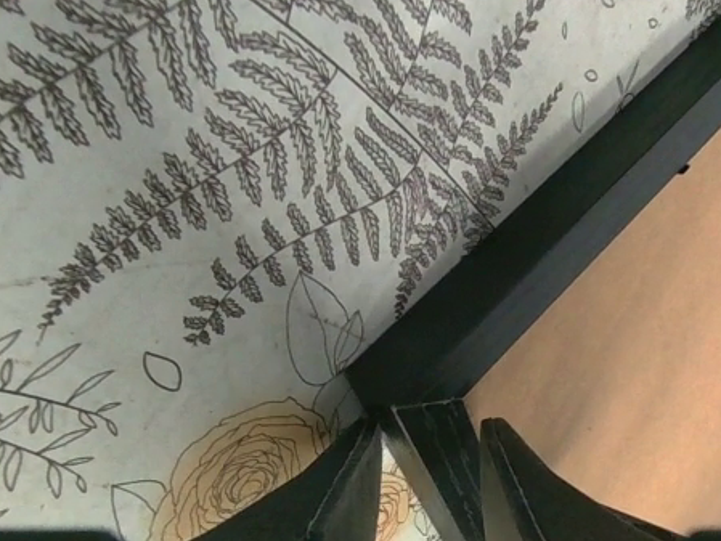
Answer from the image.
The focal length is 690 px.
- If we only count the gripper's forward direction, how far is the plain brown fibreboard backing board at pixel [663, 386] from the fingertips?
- Something like 0.06 m.
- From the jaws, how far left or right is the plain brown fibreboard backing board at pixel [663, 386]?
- For the plain brown fibreboard backing board at pixel [663, 386]: 0.08 m right.
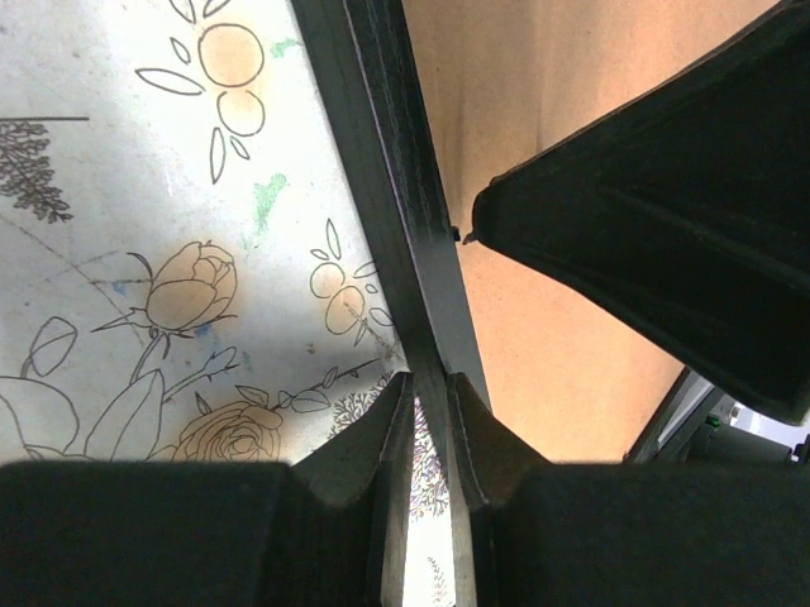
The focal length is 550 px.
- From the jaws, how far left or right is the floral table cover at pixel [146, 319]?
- For the floral table cover: 0.05 m left.
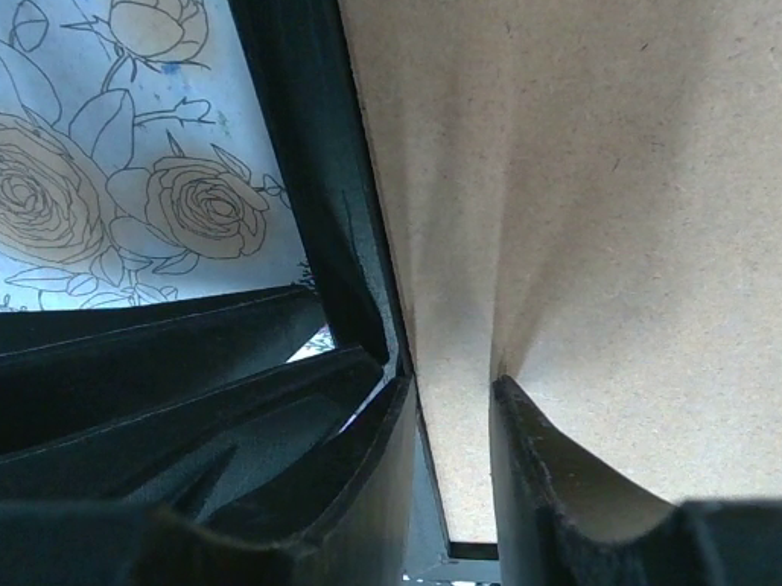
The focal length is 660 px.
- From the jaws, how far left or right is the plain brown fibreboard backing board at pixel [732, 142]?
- For the plain brown fibreboard backing board: 0.05 m right.
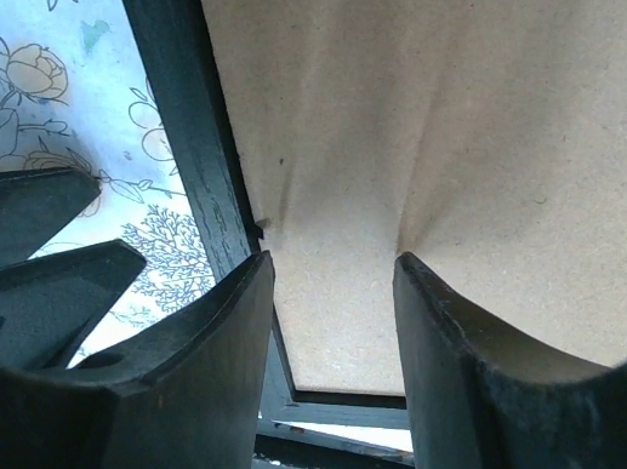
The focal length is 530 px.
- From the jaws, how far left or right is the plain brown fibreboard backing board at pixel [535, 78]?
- For the plain brown fibreboard backing board: 0.05 m right.
